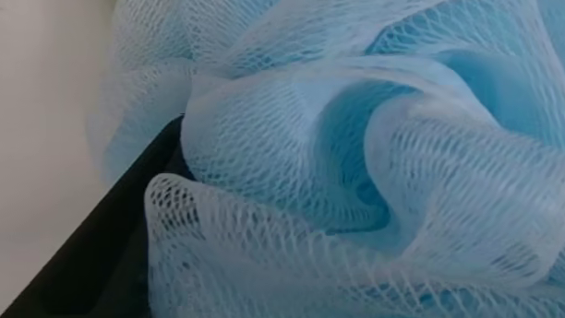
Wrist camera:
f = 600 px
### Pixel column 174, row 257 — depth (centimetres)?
Close to 8.3 cm.

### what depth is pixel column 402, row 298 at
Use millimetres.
That's 74 mm.

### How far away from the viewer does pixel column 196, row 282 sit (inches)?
I'd estimate 3.2 in.

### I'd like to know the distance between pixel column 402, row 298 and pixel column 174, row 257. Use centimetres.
Looks like 3.1 cm.

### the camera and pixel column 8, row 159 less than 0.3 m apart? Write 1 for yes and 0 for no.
1

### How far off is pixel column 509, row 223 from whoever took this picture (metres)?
Its depth is about 0.068 m.

